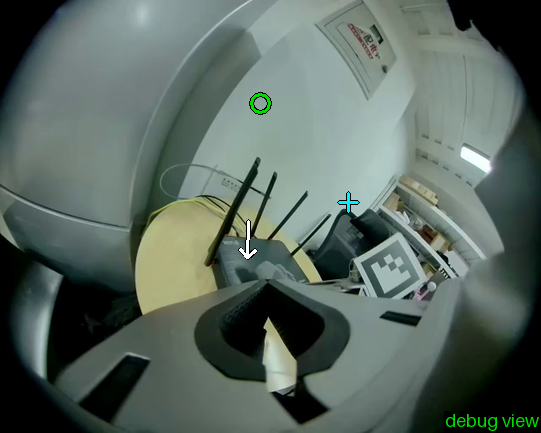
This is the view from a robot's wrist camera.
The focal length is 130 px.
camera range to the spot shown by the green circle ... 393 mm
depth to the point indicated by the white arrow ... 272 mm
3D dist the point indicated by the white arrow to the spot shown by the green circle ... 530 mm
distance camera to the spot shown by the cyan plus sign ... 997 mm
